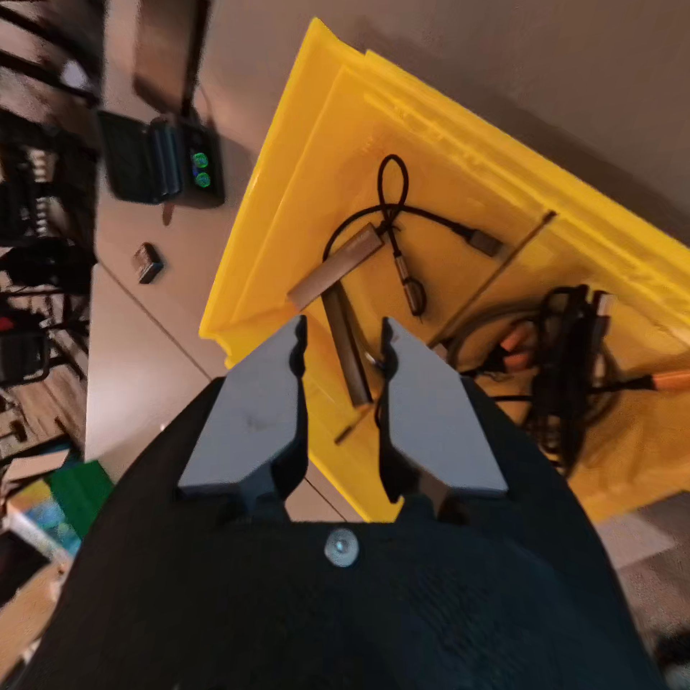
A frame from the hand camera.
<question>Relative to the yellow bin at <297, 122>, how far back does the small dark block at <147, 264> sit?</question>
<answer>24.3 cm more distance.</answer>
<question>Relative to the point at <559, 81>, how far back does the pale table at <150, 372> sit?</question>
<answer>33.6 cm more distance.</answer>
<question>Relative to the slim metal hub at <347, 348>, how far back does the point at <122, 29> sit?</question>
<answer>8.3 cm more distance.</answer>
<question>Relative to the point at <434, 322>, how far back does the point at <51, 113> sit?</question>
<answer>160.8 cm more distance.</answer>
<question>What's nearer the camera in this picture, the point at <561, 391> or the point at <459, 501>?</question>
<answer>The nearer one is the point at <459, 501>.</answer>
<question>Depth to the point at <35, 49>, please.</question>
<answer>About 175.4 cm from the camera.</answer>
